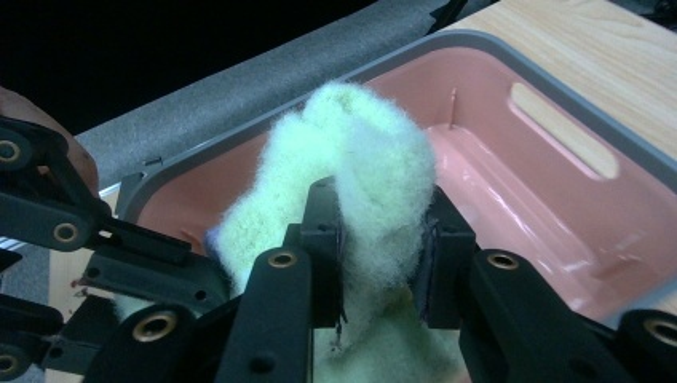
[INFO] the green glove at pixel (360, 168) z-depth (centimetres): 7.9
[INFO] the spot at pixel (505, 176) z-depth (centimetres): 26.6
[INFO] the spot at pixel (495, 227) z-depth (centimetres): 24.8
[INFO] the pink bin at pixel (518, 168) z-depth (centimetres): 25.9
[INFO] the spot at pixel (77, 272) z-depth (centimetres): 29.6
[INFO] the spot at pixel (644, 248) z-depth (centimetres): 18.6
